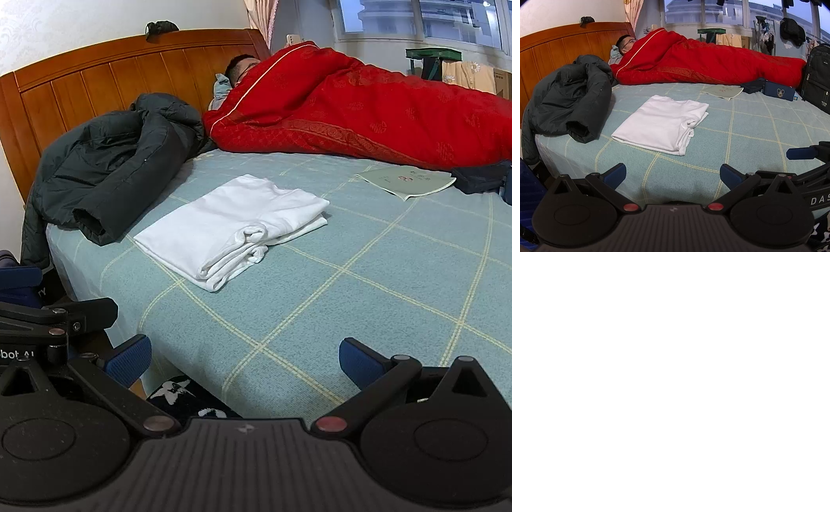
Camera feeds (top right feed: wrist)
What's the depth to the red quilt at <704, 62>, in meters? 0.790 m.
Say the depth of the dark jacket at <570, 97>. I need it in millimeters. 459 mm.
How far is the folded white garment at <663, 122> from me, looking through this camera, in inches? 14.8 in.
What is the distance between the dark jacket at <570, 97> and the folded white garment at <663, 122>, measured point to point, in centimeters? 40.8 cm.
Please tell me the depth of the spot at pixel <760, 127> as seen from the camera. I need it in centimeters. 40.4 cm.
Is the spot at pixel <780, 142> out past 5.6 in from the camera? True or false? True.
